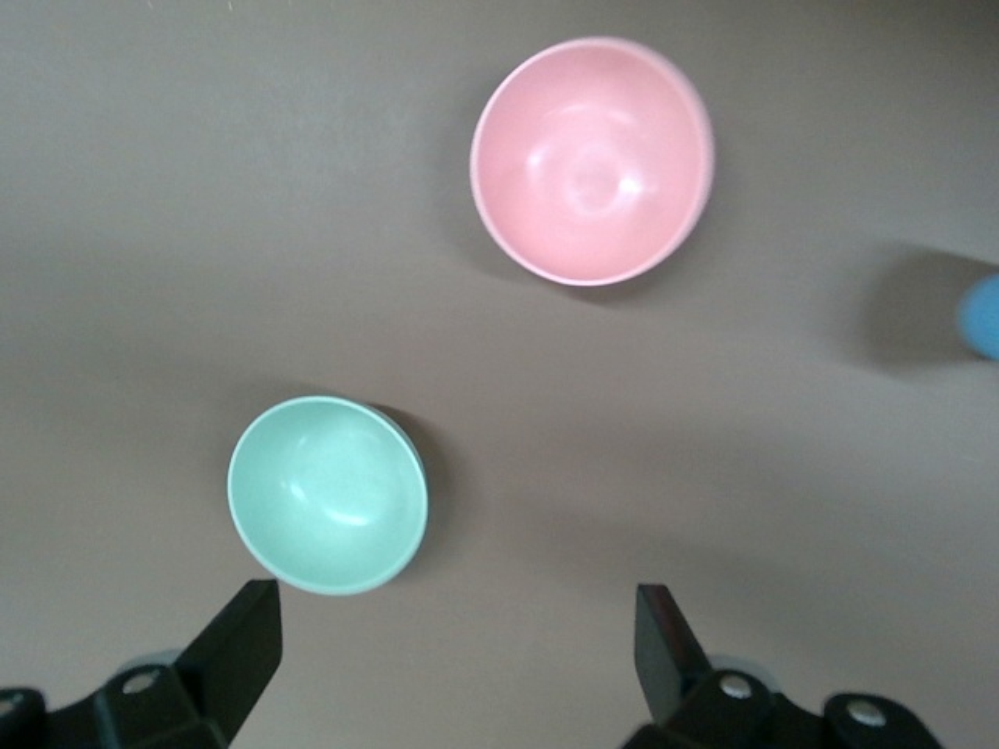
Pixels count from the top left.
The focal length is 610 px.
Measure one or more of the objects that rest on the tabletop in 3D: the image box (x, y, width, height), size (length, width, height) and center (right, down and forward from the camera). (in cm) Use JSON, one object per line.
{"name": "pink bowl", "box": [470, 37, 243, 249], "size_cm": [13.6, 13.4, 4.8], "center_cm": [5.5, -12.6, 37.4]}

